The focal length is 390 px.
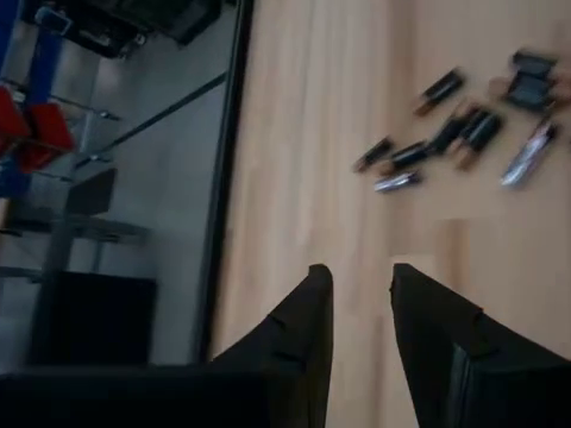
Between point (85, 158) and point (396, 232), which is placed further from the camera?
point (85, 158)

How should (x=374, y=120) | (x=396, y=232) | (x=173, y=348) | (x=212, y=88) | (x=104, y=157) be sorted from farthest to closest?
(x=104, y=157)
(x=212, y=88)
(x=173, y=348)
(x=374, y=120)
(x=396, y=232)

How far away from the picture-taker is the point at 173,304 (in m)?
2.292

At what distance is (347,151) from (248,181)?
16.5cm

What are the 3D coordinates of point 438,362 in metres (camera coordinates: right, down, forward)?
(0.028, 0.027, 0.068)

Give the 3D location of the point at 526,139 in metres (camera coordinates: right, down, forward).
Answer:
(0.169, -0.053, 0.256)

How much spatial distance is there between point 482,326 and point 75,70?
18.546ft

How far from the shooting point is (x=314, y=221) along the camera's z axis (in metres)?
0.396

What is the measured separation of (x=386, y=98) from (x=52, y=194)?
16.576 feet

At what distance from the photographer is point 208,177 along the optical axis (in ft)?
7.573

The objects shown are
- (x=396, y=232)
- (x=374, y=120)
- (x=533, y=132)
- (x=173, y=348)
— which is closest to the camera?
(x=533, y=132)

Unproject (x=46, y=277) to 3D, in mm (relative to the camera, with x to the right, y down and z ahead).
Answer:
(-1279, 343, 2175)

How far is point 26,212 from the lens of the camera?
238.6 cm

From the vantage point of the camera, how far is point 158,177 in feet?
9.321

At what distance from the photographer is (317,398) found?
0.073m

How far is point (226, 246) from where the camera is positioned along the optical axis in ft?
1.660

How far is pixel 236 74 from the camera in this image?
0.566 m

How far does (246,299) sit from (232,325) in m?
0.039

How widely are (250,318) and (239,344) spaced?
388 mm

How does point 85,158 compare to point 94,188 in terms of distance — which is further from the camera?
point 85,158

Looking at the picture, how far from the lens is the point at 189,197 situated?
243.3cm

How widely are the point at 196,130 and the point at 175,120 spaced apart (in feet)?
1.245

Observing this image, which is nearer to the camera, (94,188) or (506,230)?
(506,230)
